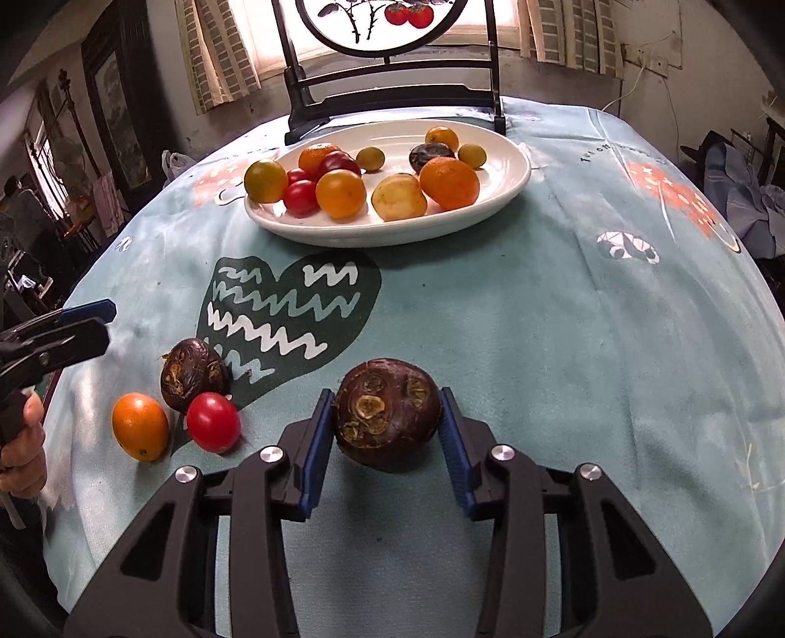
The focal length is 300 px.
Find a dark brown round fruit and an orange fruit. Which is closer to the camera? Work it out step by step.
Dark brown round fruit: pixel (388, 408), depth ≈ 10.3 cm
Orange fruit: pixel (451, 182), depth ≈ 18.5 cm
Compare the depths: 10.3 < 18.5
Closer: dark brown round fruit
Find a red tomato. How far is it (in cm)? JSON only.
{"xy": [211, 417], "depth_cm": 11.8}
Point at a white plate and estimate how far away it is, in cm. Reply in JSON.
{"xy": [402, 134], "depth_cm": 31.7}
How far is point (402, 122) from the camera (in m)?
0.32
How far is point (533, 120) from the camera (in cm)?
37.8
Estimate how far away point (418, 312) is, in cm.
16.3
